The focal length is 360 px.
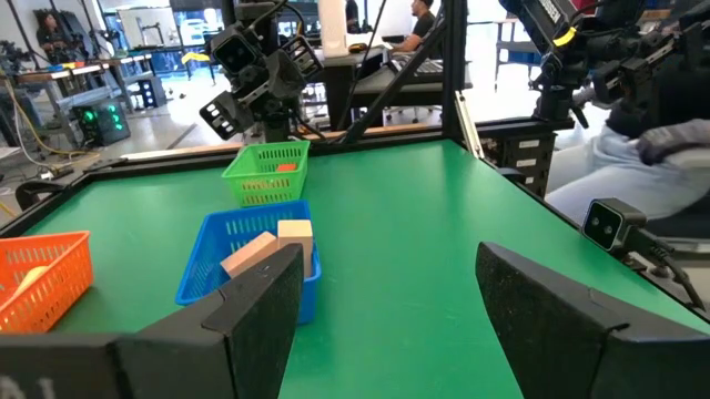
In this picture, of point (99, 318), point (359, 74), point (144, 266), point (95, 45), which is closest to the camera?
point (99, 318)

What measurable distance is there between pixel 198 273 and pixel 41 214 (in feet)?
1.346

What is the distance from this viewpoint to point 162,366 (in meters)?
0.042

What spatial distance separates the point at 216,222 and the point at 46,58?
15.801ft

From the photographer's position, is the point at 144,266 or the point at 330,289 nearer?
the point at 330,289

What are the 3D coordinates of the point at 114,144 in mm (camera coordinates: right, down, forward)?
(-2518, -607, 3685)

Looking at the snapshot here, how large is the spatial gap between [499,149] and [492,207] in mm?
351

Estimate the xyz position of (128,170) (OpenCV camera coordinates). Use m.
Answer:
(-0.443, -0.064, 0.686)

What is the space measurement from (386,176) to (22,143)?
417.6 centimetres

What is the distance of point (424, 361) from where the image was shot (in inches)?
10.77

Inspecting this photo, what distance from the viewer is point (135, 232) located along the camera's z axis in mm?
489

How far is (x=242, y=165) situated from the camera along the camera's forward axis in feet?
1.899

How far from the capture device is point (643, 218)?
355 millimetres

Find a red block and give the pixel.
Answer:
(286, 166)

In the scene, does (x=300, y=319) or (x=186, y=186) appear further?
(x=186, y=186)

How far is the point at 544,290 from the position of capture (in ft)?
0.246

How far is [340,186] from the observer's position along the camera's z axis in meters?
0.576

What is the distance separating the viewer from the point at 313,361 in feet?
0.921
